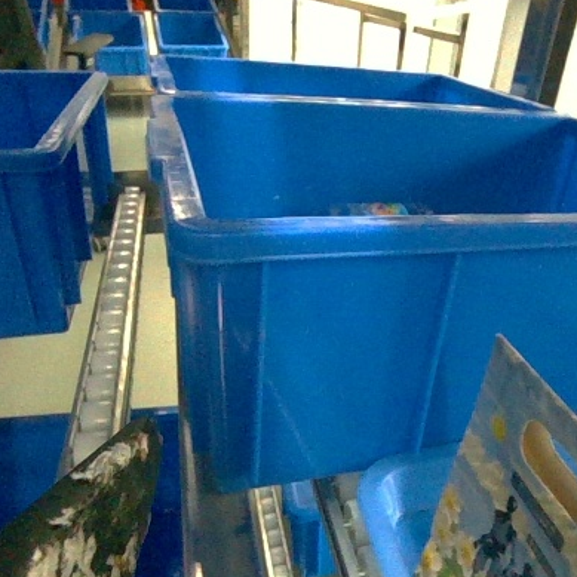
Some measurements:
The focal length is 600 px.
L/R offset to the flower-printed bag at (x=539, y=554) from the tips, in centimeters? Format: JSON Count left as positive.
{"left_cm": -6.2}
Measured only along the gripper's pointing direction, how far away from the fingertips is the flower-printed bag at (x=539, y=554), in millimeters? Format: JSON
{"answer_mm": 74}
